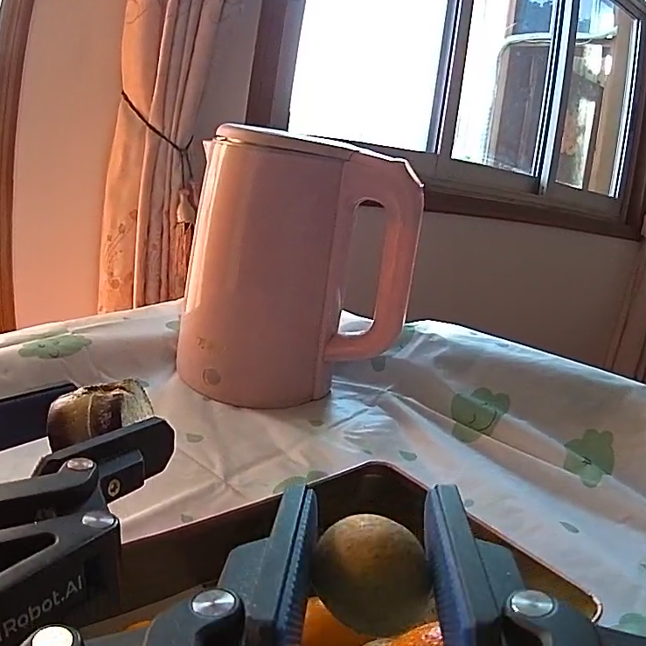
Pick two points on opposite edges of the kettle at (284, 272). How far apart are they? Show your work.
Real span ~ 18.1 cm
Edge pixels: (190, 258), (411, 292)
Span in pixels = sqrt((411 - 190)**2 + (292 - 258)**2) = 224 px
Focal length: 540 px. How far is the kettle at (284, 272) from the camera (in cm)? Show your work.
Depth = focal length * real span / span in pixels = 540 * 18.1 / 224 = 43.6 cm
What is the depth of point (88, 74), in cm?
80.2
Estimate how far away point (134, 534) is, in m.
0.26
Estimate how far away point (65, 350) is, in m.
0.40
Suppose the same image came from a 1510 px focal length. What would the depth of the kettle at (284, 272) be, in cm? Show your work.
Depth = focal length * real span / span in pixels = 1510 * 18.1 / 224 = 122.0 cm
